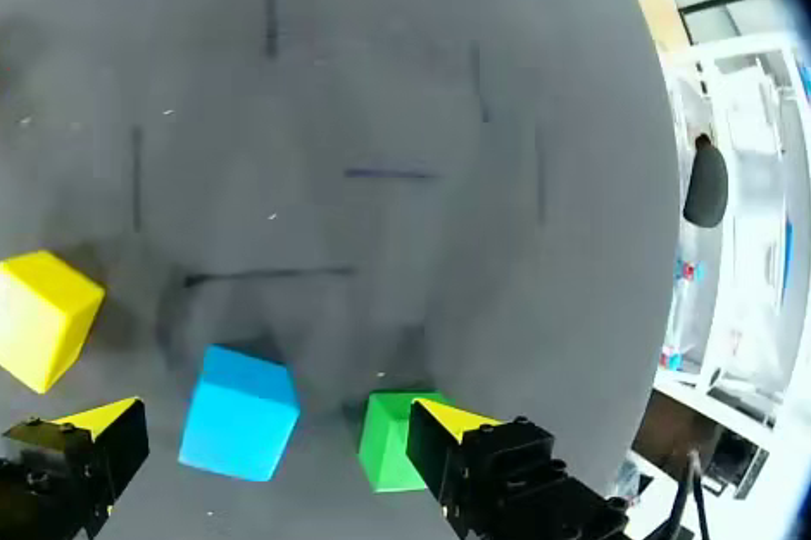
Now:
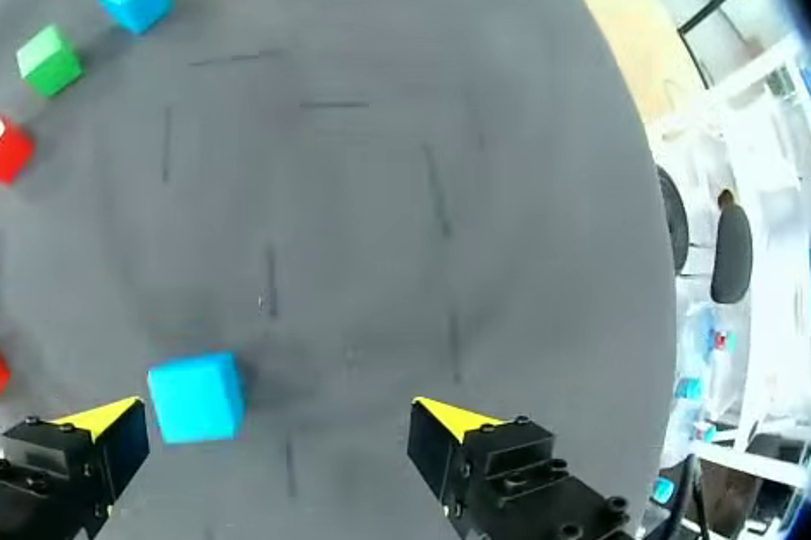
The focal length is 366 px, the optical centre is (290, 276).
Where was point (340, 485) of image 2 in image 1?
[334, 46]
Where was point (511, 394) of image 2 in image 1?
[520, 22]
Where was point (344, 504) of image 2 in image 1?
[340, 75]
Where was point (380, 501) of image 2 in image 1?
[389, 82]
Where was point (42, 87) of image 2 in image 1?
out of view
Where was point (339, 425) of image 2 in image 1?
out of view
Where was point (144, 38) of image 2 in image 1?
out of view
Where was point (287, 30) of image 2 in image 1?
out of view
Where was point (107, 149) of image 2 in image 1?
out of view
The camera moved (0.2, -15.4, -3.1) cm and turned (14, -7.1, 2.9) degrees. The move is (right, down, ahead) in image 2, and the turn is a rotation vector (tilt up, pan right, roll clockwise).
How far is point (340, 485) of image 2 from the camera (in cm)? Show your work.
In image 1: (334, 46)
Lens distortion: too large to triangulate
Depth ≈ 15.4 cm
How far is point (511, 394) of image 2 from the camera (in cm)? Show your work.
In image 1: (520, 22)
Lens distortion: too large to triangulate
Depth ≈ 15.5 cm
